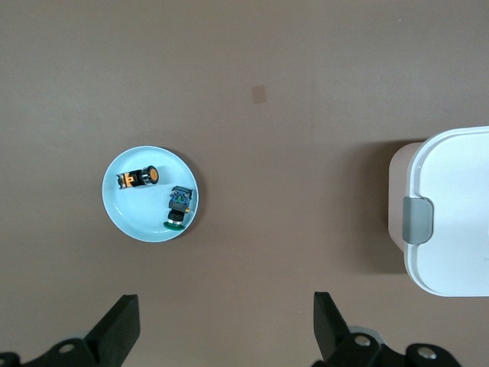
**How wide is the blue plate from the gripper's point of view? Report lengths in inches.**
7.2

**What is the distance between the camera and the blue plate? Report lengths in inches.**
22.7

